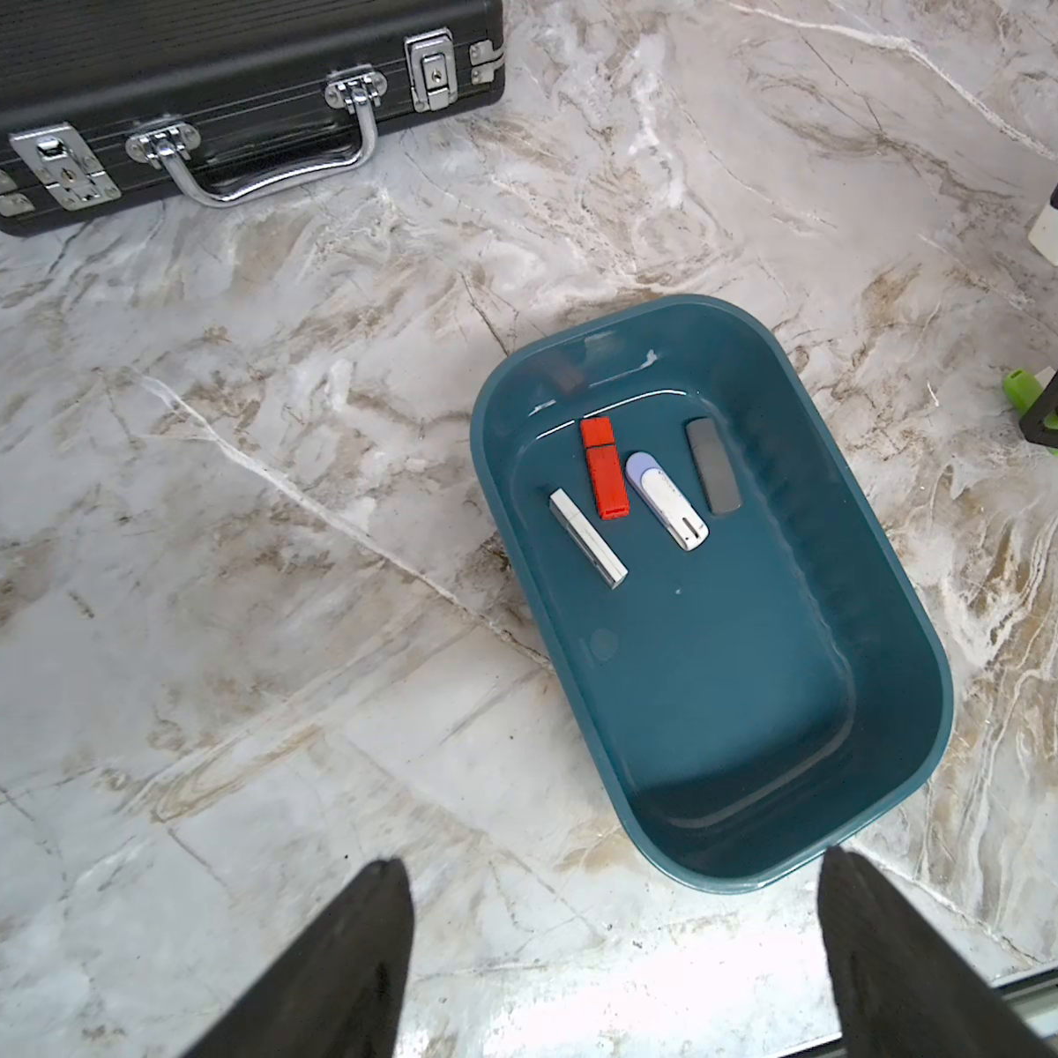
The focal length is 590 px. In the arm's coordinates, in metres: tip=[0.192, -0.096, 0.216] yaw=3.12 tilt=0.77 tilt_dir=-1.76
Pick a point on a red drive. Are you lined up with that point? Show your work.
Red drive: at (594, 428)
Spot straight below the gripper: (551, 781)
Offset right in the picture ≈ 0.017 m
Offset up in the picture ≈ 0.172 m
Picture right, in the arm's axes = (cos(yaw), sin(yaw)) = (cos(3.12), sin(3.12)) = (-1.000, 0.022)
Picture up, in the arm's axes = (-sin(yaw), cos(yaw)) = (-0.022, -1.000)
Move = offset right × picture right + offset up × picture up = 0.017 × (-1.000, 0.022) + 0.172 × (-0.022, -1.000) = (-0.021, -0.172) m
Goal = tip + move = (0.192, -0.096) + (-0.021, -0.172) = (0.171, -0.268) m
Distance to move = √((-0.021)² + (-0.172)²) = 0.173 m
Lined up (within 0.02 m)? 0.173 ≥ 0.02, so no
